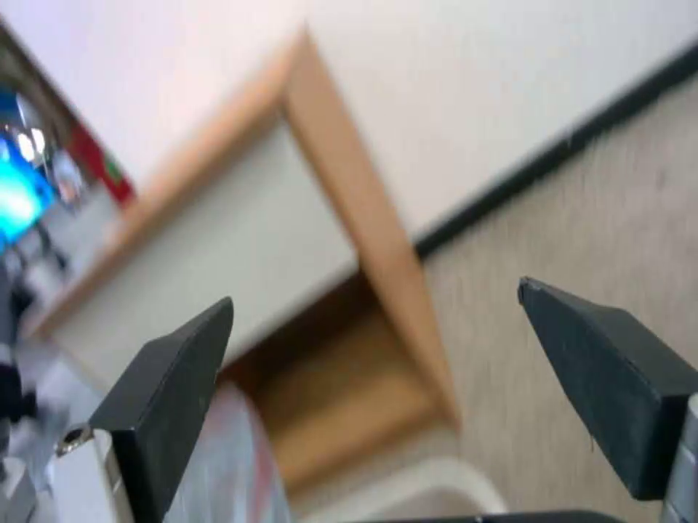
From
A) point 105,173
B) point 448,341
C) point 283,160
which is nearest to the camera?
point 283,160

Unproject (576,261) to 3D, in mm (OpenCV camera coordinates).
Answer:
(392, -3, 610)

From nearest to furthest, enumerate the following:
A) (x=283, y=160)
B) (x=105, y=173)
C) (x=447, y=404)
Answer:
(x=283, y=160) → (x=447, y=404) → (x=105, y=173)

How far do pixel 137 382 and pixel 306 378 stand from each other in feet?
2.14

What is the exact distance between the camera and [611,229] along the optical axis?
1.992ft

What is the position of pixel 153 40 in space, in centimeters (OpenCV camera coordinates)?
(-33.8, -28.9, 60.2)

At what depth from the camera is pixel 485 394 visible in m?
0.57

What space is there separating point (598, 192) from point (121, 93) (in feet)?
2.94

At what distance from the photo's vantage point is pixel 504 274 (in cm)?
68.6

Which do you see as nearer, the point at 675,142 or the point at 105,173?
the point at 675,142

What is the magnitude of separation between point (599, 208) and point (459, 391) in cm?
36.4

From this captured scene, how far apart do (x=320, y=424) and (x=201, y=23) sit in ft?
1.83

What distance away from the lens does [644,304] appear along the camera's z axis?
0.51m

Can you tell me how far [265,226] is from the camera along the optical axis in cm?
38.9

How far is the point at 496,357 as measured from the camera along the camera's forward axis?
59.8 cm

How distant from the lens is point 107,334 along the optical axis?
440mm

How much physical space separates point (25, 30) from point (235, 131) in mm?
549

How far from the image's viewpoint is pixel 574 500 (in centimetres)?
42.1

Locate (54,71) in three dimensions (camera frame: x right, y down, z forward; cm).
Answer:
(-51.8, -25.4, 61.5)

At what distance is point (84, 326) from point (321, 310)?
0.47 metres

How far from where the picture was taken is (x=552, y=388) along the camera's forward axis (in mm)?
513

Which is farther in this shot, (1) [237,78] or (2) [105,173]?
(2) [105,173]

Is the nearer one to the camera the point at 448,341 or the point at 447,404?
the point at 447,404
